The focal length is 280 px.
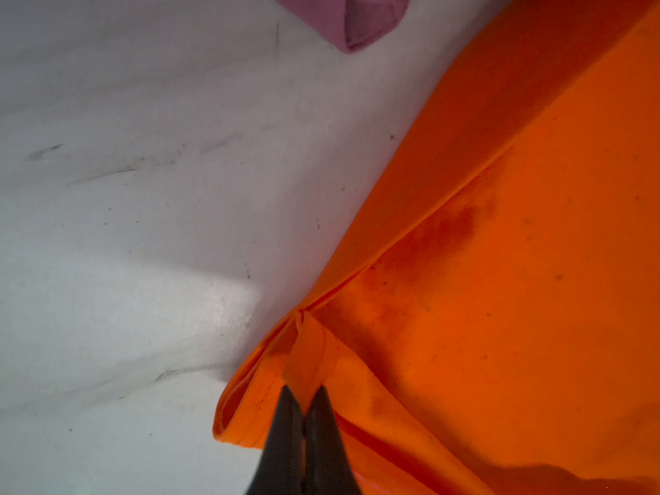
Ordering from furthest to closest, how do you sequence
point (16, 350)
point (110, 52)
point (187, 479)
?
point (187, 479) → point (16, 350) → point (110, 52)

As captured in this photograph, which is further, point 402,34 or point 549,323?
point 549,323

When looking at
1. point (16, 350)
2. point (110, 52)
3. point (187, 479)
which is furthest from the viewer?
point (187, 479)

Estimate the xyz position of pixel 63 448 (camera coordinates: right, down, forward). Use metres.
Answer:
(-0.143, 0.101, 0.138)

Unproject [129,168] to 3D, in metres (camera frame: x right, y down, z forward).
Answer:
(-0.083, -0.031, 0.108)

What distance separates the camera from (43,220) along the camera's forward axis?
10.9 centimetres

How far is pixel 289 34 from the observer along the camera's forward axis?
0.10m

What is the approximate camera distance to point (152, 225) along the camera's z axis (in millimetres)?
114

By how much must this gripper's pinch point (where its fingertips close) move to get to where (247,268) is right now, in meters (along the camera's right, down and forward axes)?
(-0.030, -0.040, 0.028)

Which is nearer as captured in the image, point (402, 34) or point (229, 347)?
point (402, 34)

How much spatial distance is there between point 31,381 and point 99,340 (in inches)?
1.69

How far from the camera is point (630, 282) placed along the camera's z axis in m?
0.13

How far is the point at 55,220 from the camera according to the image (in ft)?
0.36

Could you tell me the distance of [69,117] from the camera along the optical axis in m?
0.10

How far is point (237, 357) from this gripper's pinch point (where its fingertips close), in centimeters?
5.5

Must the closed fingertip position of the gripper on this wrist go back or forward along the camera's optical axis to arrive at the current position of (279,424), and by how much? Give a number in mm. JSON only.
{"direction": "back", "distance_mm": 21}

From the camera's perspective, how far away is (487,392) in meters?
0.14

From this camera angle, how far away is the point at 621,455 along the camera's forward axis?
159mm

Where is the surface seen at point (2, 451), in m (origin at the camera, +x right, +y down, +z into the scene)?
(-0.175, 0.102, 0.135)

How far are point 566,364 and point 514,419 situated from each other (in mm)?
35

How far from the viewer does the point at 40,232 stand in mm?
110

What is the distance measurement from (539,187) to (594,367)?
9.2 cm

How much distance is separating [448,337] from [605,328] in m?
0.07

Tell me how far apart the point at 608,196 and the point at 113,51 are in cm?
19.6

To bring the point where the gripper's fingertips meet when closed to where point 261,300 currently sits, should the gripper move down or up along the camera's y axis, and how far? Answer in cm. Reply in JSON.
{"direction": "up", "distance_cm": 2.6}

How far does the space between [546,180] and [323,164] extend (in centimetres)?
8.5
